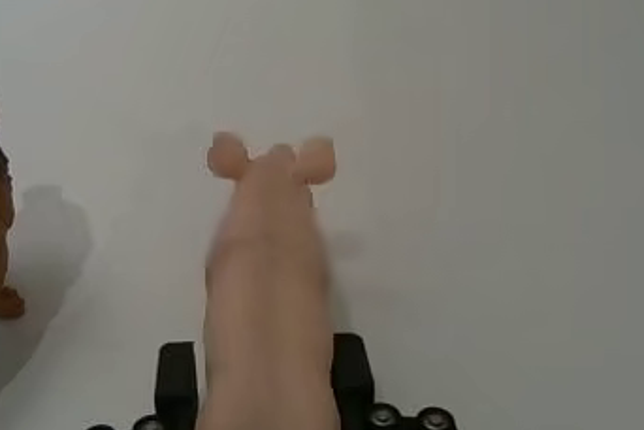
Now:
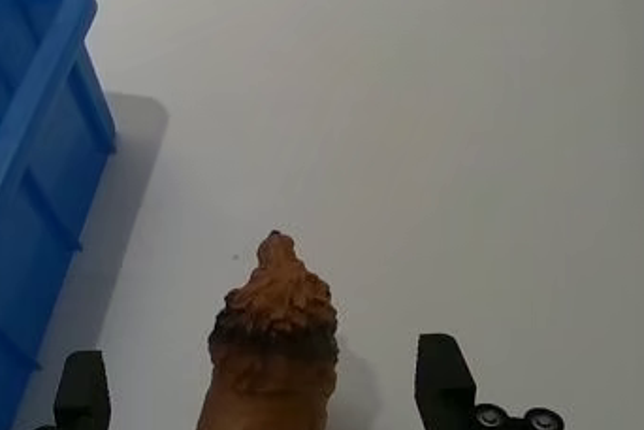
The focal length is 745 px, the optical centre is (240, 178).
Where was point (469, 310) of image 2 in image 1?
[188, 145]
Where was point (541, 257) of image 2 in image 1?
[260, 89]
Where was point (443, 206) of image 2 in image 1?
[165, 52]
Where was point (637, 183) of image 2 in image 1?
[354, 15]
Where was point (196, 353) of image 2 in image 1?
out of view
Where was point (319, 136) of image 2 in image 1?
out of view
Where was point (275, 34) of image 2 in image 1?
out of view
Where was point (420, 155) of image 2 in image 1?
[145, 7]
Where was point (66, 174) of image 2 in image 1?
out of view
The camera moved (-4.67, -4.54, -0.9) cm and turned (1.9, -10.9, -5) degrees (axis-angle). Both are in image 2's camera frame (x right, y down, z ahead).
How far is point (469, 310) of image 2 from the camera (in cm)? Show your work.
Match in image 1: (188, 145)
Lens distortion: small
Without the rotation = (188, 145) rotated by (-1.9, 10.9, 5) degrees = (332, 171)
Shift in y = 171 − 310 = -139 px
Pixels from centre = 171 − 178 = -7 px
Depth = (focal length × move down − pixels from centre × move ahead) / shift = (745 × (-4.54) − (-7) × (-0.9)) / (-139) = (-3382.3 − 6.3) / (-139) = -3388.6 / (-139) = 24.4 cm
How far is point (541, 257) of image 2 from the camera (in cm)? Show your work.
Match in image 1: (260, 89)
Lens distortion: small
Without the rotation = (260, 89) rotated by (-1.9, 10.9, 5) degrees = (411, 121)
Shift in y = 121 − 257 = -136 px
Pixels from centre = 121 − 178 = -57 px
Depth = (focal length × move down − pixels from centre × move ahead) / shift = (745 × (-4.54) − (-57) × (-0.9)) / (-136) = (-3382.3 − 51.3) / (-136) = -3433.6 / (-136) = 25.2 cm
